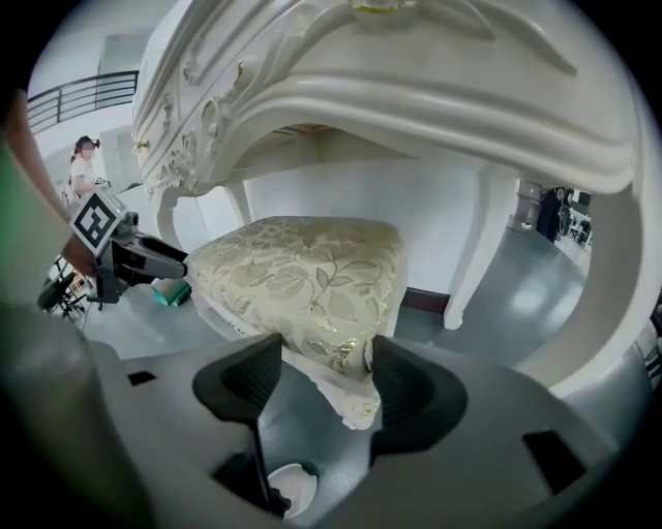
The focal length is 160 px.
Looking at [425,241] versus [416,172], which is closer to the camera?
[416,172]

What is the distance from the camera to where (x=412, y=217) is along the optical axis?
431 millimetres

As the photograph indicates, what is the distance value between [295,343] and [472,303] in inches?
29.08

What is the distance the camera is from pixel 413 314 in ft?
1.903

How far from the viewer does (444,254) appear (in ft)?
1.438

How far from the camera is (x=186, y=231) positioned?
94.4cm

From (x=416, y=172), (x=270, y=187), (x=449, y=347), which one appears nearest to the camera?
(x=416, y=172)

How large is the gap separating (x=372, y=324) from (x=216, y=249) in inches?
6.90

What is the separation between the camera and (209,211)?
0.872 meters

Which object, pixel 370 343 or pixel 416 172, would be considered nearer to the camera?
pixel 370 343

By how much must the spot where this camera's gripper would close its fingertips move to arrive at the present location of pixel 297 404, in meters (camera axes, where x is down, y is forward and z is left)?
(0.359, 0.244, 0.085)

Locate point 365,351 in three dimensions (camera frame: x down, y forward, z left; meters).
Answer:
(0.052, 0.082, -0.021)

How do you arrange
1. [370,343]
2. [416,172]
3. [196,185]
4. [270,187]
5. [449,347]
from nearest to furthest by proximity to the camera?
[370,343] < [196,185] < [416,172] < [449,347] < [270,187]

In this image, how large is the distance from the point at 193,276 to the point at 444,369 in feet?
0.715

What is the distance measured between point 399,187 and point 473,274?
0.315 m

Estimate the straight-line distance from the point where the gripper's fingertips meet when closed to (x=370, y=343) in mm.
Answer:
39

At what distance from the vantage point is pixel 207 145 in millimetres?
95

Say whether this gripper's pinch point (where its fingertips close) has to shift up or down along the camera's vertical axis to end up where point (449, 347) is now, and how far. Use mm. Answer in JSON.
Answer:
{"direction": "down", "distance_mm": 251}

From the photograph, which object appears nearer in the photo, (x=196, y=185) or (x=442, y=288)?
(x=196, y=185)

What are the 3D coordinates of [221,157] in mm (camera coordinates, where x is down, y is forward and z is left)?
(-95, 110, 98)

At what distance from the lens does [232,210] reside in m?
0.691

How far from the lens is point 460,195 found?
0.333 meters

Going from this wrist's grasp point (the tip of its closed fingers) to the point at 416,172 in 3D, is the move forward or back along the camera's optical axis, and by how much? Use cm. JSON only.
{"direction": "forward", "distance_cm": 25.2}

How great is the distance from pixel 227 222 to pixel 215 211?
138 millimetres

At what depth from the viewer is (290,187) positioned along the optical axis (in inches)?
22.01

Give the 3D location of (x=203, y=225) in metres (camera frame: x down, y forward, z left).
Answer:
(-0.291, 1.047, 1.023)

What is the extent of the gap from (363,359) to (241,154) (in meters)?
0.201
